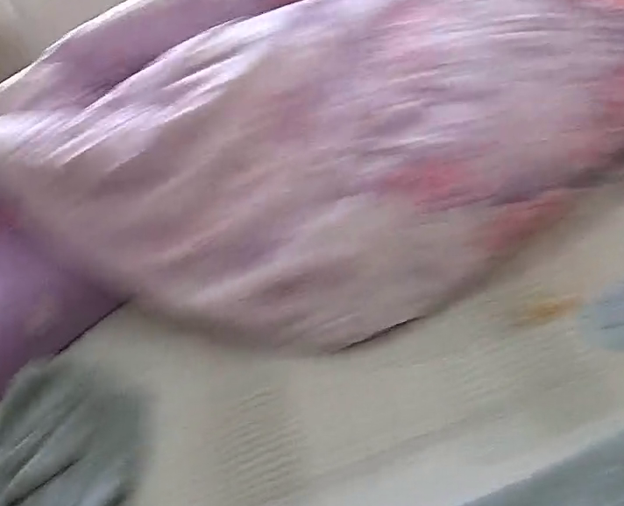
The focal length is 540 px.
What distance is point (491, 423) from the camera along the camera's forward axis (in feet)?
1.114

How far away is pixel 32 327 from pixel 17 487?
0.181 m

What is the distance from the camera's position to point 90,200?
1.824 ft

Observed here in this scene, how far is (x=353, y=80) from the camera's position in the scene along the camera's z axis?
49.1 cm

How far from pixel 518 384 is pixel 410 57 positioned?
0.306 meters

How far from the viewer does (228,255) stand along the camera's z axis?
0.500 meters

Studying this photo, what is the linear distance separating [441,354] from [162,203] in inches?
12.11

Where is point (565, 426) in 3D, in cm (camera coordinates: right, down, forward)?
(16.6, 11.3, 31.4)

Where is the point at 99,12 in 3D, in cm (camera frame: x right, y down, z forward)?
(-117.7, -129.0, 249.3)

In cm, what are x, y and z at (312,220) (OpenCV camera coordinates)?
(0.0, -2.8, 46.3)

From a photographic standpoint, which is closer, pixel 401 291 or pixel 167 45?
pixel 401 291

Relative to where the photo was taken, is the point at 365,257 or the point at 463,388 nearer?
the point at 463,388

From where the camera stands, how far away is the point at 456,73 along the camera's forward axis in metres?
0.440

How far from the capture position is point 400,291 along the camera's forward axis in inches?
17.33

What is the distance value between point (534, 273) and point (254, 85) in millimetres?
323

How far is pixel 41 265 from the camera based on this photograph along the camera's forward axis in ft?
1.939

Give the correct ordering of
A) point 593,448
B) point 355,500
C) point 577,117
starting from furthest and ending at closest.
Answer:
1. point 577,117
2. point 355,500
3. point 593,448

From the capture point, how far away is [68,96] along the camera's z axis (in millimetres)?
987

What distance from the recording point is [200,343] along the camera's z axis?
1.654ft

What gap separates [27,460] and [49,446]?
0.038 meters

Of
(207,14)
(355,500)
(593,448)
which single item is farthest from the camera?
(207,14)

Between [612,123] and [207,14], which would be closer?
[612,123]

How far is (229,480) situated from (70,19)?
2.837 metres
